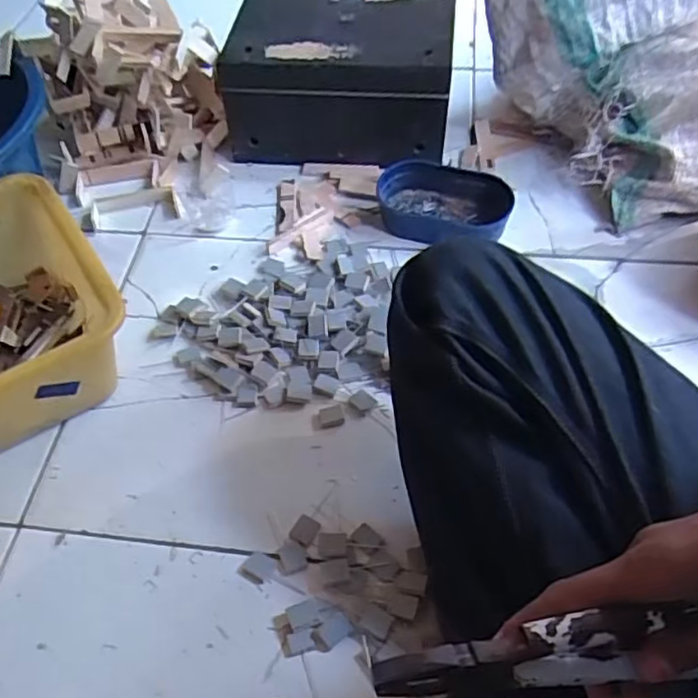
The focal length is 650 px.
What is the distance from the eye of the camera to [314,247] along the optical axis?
0.793 metres

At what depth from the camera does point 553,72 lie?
0.794m

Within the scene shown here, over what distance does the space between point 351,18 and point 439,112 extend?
16.6cm

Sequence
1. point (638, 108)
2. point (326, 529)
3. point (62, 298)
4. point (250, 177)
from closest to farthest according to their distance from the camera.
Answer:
point (326, 529) < point (62, 298) < point (638, 108) < point (250, 177)

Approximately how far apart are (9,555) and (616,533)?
1.624 ft

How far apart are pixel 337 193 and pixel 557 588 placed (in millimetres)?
638

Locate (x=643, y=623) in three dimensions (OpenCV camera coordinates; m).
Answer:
(0.135, 0.127, 0.294)

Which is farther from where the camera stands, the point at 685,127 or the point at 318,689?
the point at 685,127

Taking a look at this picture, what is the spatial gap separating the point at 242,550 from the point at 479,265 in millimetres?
308

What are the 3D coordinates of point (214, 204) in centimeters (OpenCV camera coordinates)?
(-16.9, -17.7, 83.8)

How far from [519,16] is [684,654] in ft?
2.214

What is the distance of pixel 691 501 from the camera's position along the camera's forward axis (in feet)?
1.325

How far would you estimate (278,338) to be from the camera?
69.3 centimetres

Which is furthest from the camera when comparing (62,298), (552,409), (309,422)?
(62,298)

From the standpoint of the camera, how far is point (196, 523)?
22.36 inches

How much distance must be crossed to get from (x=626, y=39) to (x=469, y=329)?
490 mm

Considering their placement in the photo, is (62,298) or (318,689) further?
(62,298)

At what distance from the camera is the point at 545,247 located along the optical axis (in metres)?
0.787

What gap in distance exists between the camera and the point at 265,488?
0.589m

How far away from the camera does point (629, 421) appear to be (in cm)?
42.5

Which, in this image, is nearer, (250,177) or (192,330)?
(192,330)

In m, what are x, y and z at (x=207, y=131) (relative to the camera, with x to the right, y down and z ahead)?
(-0.195, -0.294, 0.929)

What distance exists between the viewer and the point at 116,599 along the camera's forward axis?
20.71 inches
